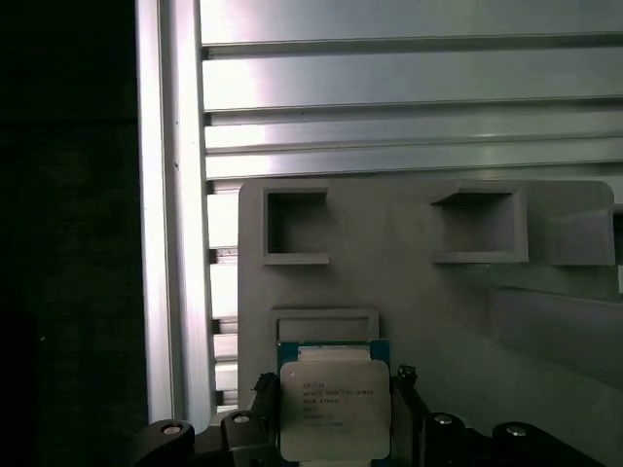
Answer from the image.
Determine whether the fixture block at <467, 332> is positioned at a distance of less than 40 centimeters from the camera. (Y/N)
Y.

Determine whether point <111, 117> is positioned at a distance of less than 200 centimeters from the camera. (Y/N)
Y.

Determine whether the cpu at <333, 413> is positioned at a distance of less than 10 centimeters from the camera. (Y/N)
N.

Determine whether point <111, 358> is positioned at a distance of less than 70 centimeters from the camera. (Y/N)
N.

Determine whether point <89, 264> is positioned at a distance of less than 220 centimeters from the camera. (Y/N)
Y.

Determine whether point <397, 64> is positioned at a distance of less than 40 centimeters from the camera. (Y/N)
Y.

